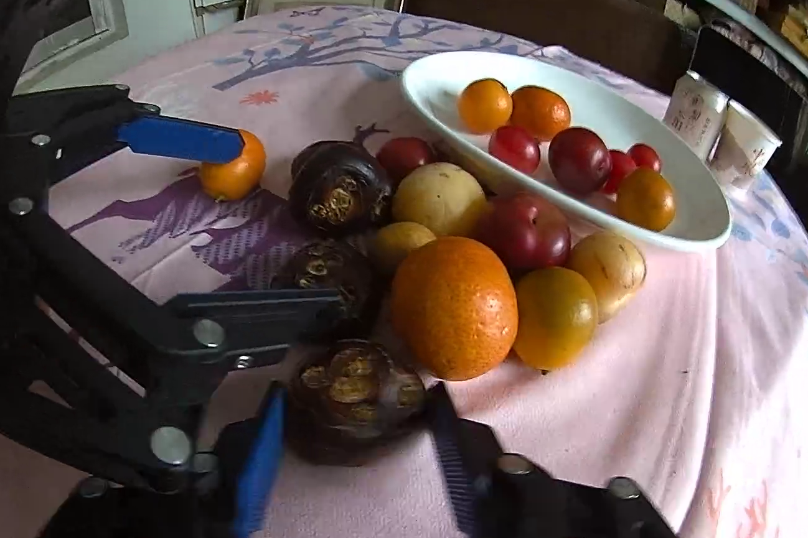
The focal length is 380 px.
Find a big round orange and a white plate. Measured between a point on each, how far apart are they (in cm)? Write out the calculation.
Big round orange: at (452, 287), depth ≈ 10.9 cm
White plate: at (435, 82), depth ≈ 25.7 cm
Gap in the image plane ≈ 16.3 cm
Depth gap = 25.7 − 10.9 = 14.8 cm
Total distance = √(gap in the image plane² + depth gap²) = √(16.3² + 14.8²) = 22.0 cm
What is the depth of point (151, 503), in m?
0.065
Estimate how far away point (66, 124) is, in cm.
10.3
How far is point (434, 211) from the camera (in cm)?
15.5
